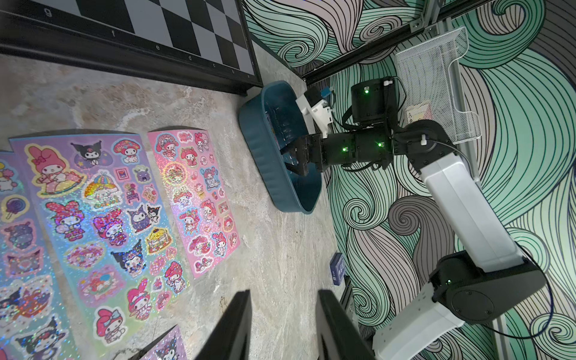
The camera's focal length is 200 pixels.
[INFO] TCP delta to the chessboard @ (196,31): 0.113 meters left; 0.134 meters up; 0.256 meters forward
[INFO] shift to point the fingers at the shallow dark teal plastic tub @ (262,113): 0.035 meters left; 0.034 meters up
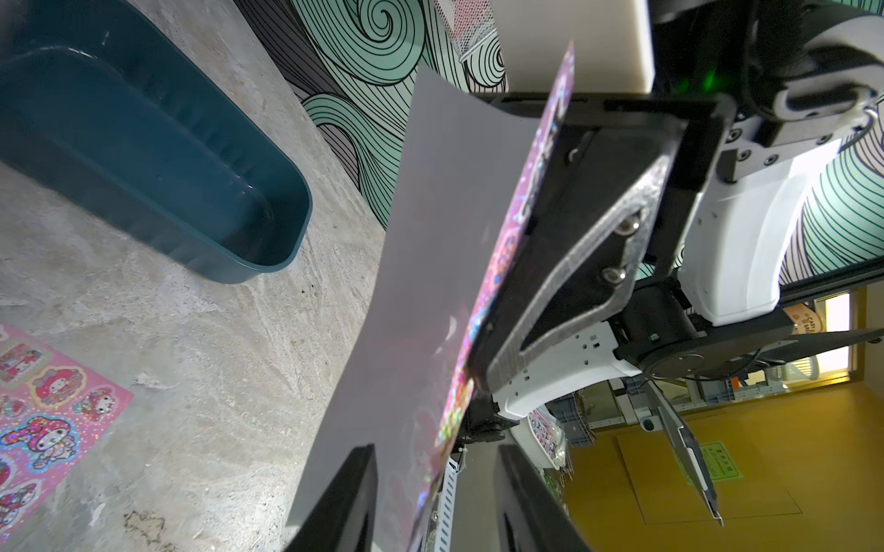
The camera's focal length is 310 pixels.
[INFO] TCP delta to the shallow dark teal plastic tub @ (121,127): 0.291 meters left; 0.078 meters up; 0.254 meters forward
